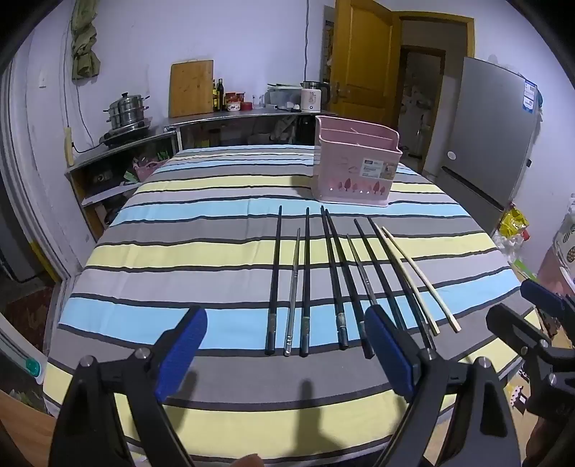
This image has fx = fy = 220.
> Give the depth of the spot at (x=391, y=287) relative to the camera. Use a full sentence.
In camera coordinates, the spot at (x=391, y=287) has a depth of 24.0 cm.
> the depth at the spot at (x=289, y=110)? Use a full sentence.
Along the camera's viewing axis, the spot at (x=289, y=110) is 136.8 cm out.
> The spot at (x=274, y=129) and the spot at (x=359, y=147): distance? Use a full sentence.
The actual distance between the spot at (x=274, y=129) and the spot at (x=359, y=147) is close to 153.2 cm.
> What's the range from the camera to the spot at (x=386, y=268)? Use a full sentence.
Along the camera's viewing axis, the spot at (x=386, y=268) is 26.2 cm out.
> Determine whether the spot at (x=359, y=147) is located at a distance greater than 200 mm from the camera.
yes
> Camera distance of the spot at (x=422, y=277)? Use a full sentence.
From the viewpoint of this photo, the spot at (x=422, y=277) is 25.0 cm away.
